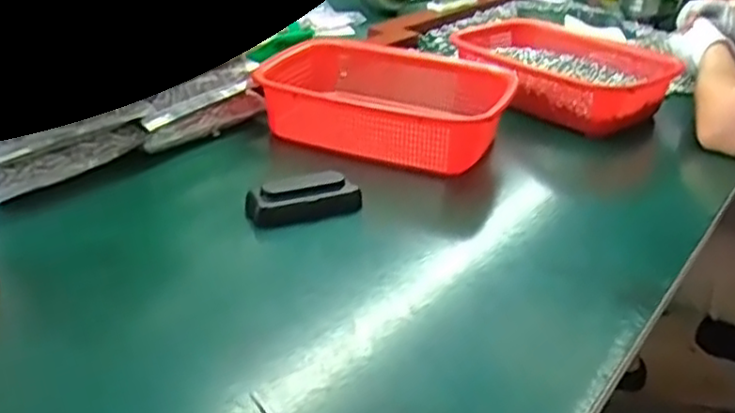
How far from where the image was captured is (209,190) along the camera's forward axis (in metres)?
0.765

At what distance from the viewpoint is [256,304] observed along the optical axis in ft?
2.502

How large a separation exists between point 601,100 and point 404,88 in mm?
245

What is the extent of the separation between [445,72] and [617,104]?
0.695ft

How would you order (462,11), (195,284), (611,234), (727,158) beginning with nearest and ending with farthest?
(195,284)
(727,158)
(611,234)
(462,11)

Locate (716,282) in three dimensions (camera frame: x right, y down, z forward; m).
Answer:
(0.513, 0.111, 1.032)

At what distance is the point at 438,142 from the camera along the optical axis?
72.7 centimetres

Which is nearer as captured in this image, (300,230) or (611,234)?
(300,230)

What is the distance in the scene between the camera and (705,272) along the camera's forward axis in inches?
40.80

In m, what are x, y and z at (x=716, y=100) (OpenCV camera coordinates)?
(0.418, -0.127, 0.841)

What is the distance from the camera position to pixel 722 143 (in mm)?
853

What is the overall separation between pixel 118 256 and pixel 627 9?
1089 millimetres

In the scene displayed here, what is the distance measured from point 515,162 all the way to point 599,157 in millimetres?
133

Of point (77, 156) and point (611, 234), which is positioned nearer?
point (77, 156)

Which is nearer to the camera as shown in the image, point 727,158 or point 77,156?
point 77,156

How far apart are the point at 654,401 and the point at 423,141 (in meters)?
0.982

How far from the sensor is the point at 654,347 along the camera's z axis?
4.521ft

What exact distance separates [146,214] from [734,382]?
1238mm

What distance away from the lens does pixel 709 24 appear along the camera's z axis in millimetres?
1020

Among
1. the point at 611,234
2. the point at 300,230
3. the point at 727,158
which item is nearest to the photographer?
the point at 300,230

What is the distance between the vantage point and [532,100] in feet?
2.960

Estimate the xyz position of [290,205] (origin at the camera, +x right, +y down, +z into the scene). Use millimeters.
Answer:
(-70, -1, 638)

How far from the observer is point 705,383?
1.365 metres
